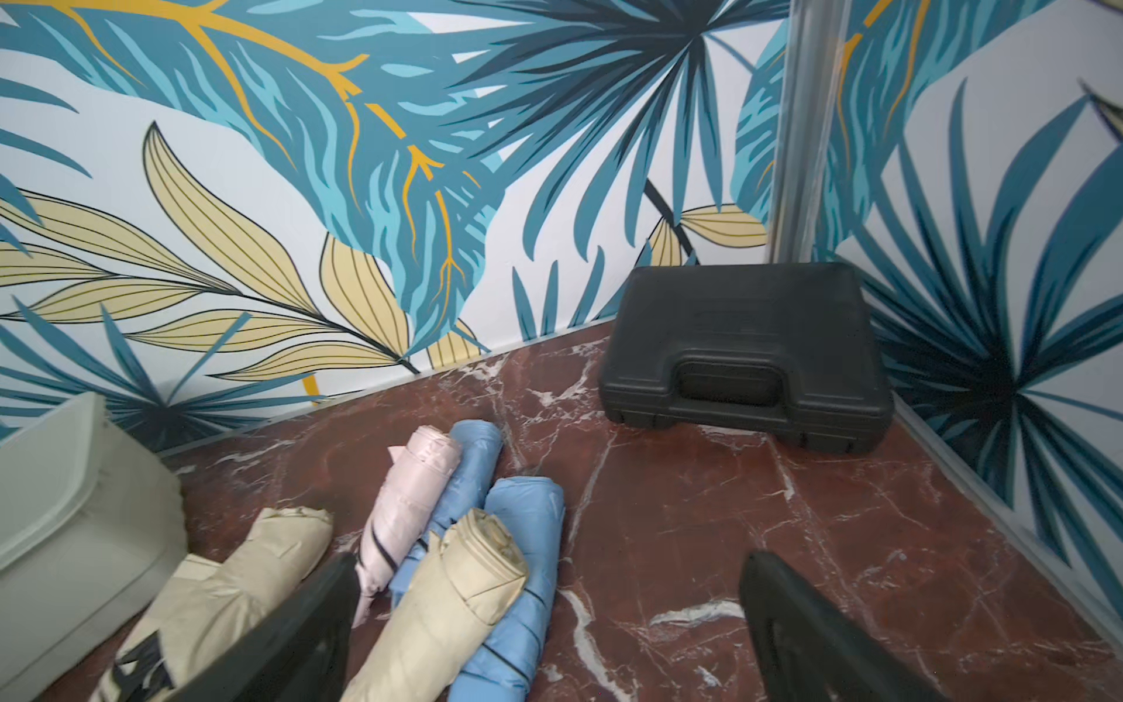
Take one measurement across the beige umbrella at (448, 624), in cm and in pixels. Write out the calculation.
Real span ≈ 6.5 cm
Endpoints: (401, 599), (481, 642)
Span in pixels = sqrt((481 - 401)^2 + (642 - 599)^2) = 91 px
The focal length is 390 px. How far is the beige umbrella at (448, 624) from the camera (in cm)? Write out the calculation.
Distance from the camera = focal length * real span / span in pixels = 390 * 6.5 / 91 = 27.9 cm
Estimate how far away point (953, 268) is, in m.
0.320
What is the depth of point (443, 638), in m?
0.264
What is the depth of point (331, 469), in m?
0.479
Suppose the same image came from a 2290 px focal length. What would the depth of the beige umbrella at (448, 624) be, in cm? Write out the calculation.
Distance from the camera = focal length * real span / span in pixels = 2290 * 6.5 / 91 = 163.6 cm
